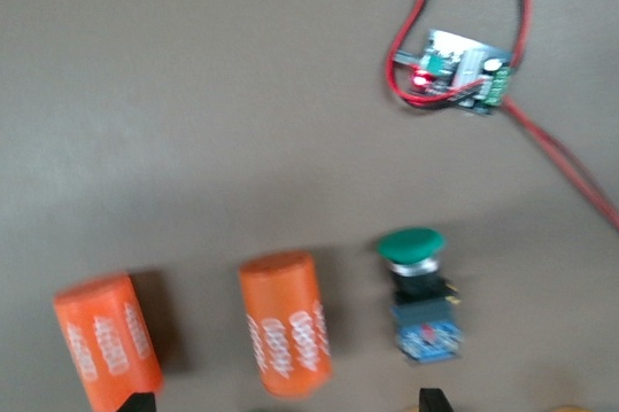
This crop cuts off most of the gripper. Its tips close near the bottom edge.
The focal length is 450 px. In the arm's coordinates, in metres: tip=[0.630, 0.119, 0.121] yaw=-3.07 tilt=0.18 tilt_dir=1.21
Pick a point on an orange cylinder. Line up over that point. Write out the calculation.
Orange cylinder: at (287, 329)
Where the gripper would land: (313, 295)
Gap right in the picture ~ -0.015 m
Gap up in the picture ~ -0.017 m
Picture right, in the arm's axes = (cos(yaw), sin(yaw)) = (cos(-3.07), sin(-3.07)) = (-0.997, -0.072)
Picture up, in the arm's axes = (-sin(yaw), cos(yaw)) = (0.072, -0.997)
Move = gap right * picture right + gap up * picture up = -0.015 * (-0.997, -0.072) + (-0.017) * (0.072, -0.997) = (0.014, 0.018) m
Goal = tip + move = (0.630, 0.119) + (0.014, 0.018) = (0.644, 0.137) m
Distance to move = sqrt(0.014**2 + 0.018**2) = 0.023 m
Lined up before moving (within 0.02 m)? 0.023 >= 0.02, so no
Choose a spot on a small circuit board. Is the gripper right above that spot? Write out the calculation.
Small circuit board: at (454, 61)
Where the gripper would land: (313, 295)
Gap right in the picture ~ 0.080 m
Gap up in the picture ~ 0.131 m
Picture right, in the arm's axes = (cos(yaw), sin(yaw)) = (cos(-3.07), sin(-3.07)) = (-0.997, -0.072)
Picture up, in the arm's axes = (-sin(yaw), cos(yaw)) = (0.072, -0.997)
Move = gap right * picture right + gap up * picture up = 0.080 * (-0.997, -0.072) + 0.131 * (0.072, -0.997) = (-0.070, -0.136) m
Goal = tip + move = (0.630, 0.119) + (-0.070, -0.136) = (0.560, -0.017) m
Distance to move = sqrt((-0.070)**2 + (-0.136)**2) = 0.153 m
Lined up (within 0.02 m)? 0.153 >= 0.02, so no
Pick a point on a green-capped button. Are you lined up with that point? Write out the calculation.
Green-capped button: at (412, 245)
Where the gripper would land: (313, 295)
Gap right in the picture ~ 0.058 m
Gap up in the picture ~ 0.029 m
Picture right, in the arm's axes = (cos(yaw), sin(yaw)) = (cos(-3.07), sin(-3.07)) = (-0.997, -0.072)
Picture up, in the arm's axes = (-sin(yaw), cos(yaw)) = (0.072, -0.997)
Move = gap right * picture right + gap up * picture up = 0.058 * (-0.997, -0.072) + 0.029 * (0.072, -0.997) = (-0.056, -0.033) m
Goal = tip + move = (0.630, 0.119) + (-0.056, -0.033) = (0.574, 0.086) m
Distance to move = sqrt((-0.056)**2 + (-0.033)**2) = 0.065 m
Lined up (within 0.02 m)? 0.065 >= 0.02, so no
